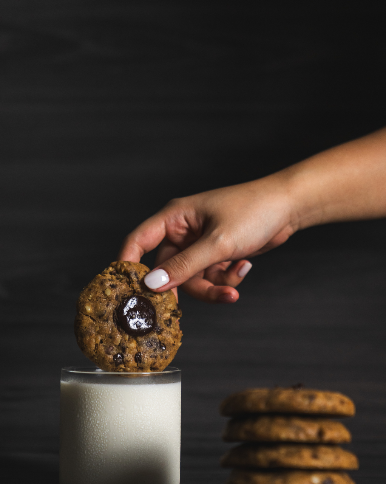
<question>Would a 50 millimetres slot accommodate the cookie held in hand at pixel (127, 321) widthwise? Return a boolean.</question>
<answer>False</answer>
<question>How wide is the chocolate chunk at pixel (136, 315) from the gripper's point of view in millimetres?</question>
<answer>Approx. 29 millimetres.</answer>
<question>How much length does the cookie at pixel (291, 456) have in millimetres?</question>
<answer>Approx. 80 millimetres.</answer>
